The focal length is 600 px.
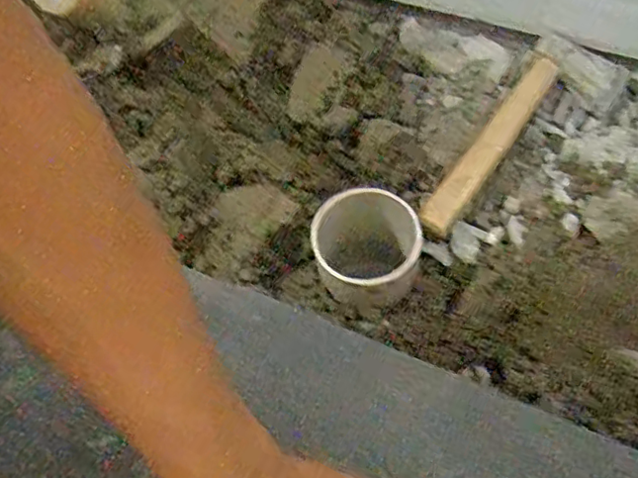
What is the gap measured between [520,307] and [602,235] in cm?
10.6

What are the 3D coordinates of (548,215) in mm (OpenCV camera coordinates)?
(218, -23, 557)

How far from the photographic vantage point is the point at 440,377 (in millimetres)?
414

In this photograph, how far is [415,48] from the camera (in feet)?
2.152

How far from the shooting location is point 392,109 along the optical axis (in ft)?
2.009

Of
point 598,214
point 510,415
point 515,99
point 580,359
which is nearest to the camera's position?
point 510,415

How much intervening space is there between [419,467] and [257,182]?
0.928ft

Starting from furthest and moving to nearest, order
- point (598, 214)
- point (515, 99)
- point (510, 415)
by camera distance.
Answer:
point (515, 99) > point (598, 214) > point (510, 415)

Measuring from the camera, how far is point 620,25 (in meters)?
0.657

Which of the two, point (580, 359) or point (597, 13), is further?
point (597, 13)

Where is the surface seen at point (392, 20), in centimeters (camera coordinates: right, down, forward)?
(8.2, -24.2, 66.7)

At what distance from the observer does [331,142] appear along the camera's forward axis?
59.6cm

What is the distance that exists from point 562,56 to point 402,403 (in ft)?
1.330

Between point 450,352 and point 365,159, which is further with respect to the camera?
point 365,159

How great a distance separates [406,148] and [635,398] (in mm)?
307

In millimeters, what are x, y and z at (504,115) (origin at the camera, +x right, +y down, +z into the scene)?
(192, -127, 609)

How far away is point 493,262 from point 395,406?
0.191 meters

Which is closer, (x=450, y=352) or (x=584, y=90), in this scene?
(x=450, y=352)

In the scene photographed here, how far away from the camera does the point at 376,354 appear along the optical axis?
1.417 feet

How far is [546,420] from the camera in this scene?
1.295 feet

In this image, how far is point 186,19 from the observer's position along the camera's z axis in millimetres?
636

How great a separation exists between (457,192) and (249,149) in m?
0.198

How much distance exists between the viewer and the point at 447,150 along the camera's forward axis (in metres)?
0.613
